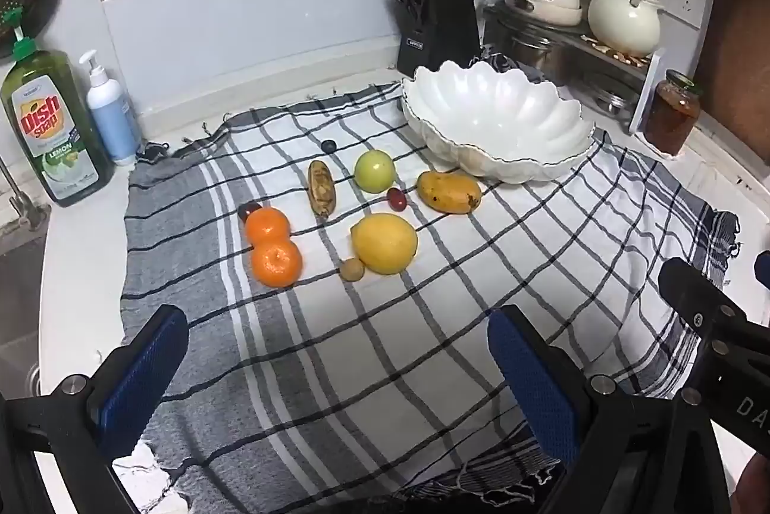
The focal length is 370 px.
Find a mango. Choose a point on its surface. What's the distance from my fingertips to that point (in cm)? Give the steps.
Where the fingertips would meet: at (337, 298), depth ~ 13.1 cm
Mango: at (448, 191), depth ~ 38.1 cm
Forward = object depth - fingertip depth = 38.1 - 13.1 = 25.0 cm
Right of the fingertips ~ 11.9 cm
Down from the fingertips ~ -4.7 cm
Distance = sqrt(forward**2 + right**2 + down**2) = sqrt(25.0**2 + 11.9**2 + (-4.7)**2) = 28.1 cm
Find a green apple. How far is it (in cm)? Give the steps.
Position in the image: (375, 170)
Opposite edges: (361, 155), (387, 189)
Apparent size = sqrt((387 - 361)**2 + (189 - 155)**2) = 43 px
Real size ~ 4.8 cm
Distance = focal length * real size / apparent size = 370 * 4.8 / 43 = 41.3 cm
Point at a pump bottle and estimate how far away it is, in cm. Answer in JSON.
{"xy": [110, 114], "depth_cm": 44.3}
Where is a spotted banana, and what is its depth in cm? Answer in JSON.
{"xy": [322, 186], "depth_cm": 40.6}
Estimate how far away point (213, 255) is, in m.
0.371
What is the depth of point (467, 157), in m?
0.390
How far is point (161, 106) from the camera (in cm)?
54.6
